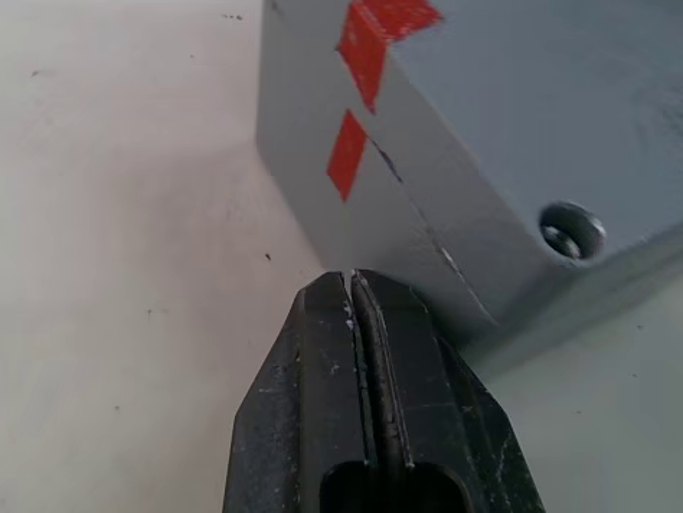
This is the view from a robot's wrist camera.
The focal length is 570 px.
Operator: Camera-to-point at column 339, row 6 range?
1. 4.0 cm 2. 7.7 cm 3. 1.1 cm 4. 2.1 cm
Robot: 2
Operator: Please tell me the depth of the point at column 398, row 404 as seen from the camera.
1. 3.8 cm 2. 18.3 cm 3. 6.5 cm 4. 10.9 cm
Robot: 3
Operator: What's the z-distance of the point at column 252, row 189 from the camera?
1. 26.6 cm 2. 12.5 cm 3. 56.6 cm
Robot: 2
Operator: depth of the point at column 634, row 232
1. 6.6 cm 2. 1.4 cm 3. 3.1 cm
Robot: 1
